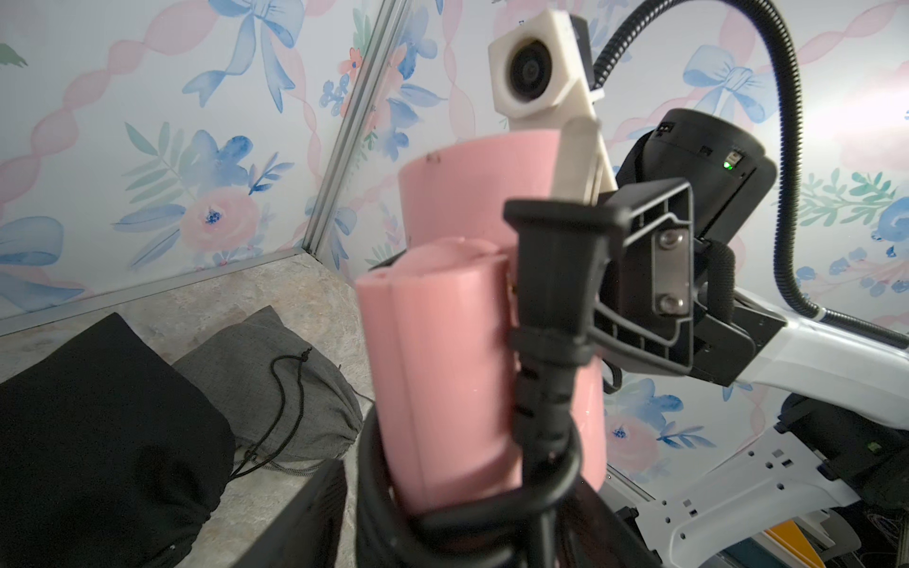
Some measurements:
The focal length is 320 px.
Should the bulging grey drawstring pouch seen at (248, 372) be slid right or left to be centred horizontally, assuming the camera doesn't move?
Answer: Right
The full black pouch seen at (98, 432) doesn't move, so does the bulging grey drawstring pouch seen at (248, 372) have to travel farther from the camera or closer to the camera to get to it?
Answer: Closer
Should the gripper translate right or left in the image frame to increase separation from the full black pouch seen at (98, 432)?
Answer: Right
